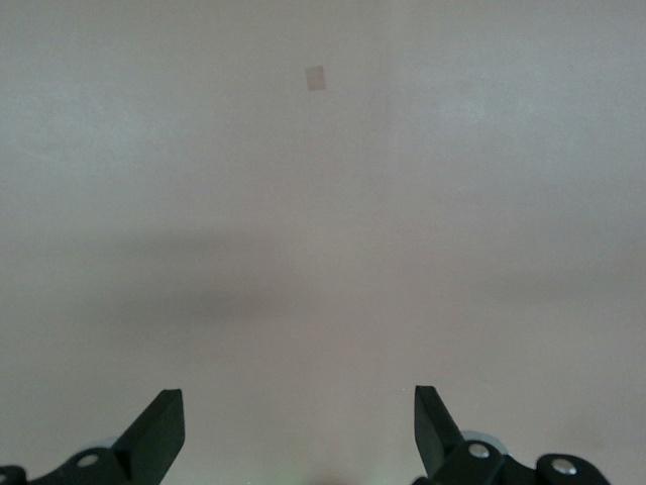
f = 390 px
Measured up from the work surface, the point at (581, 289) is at 0.0 in.
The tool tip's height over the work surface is 15.8 in.
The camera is 21.6 in above the work surface.
